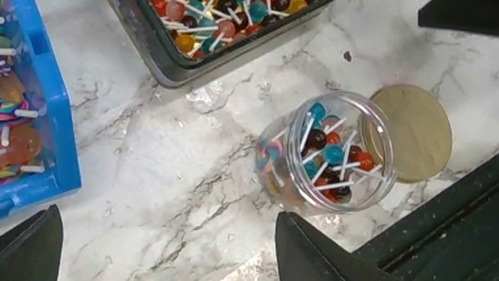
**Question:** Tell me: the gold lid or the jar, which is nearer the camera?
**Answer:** Of the gold lid and the jar, the one in front from the camera's view is the jar.

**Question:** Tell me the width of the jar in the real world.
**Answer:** A gripper closing on the jar needs an opening of about 9.5cm.

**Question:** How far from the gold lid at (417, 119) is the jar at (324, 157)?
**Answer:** The actual distance between the jar at (324, 157) and the gold lid at (417, 119) is close to 13.3cm.

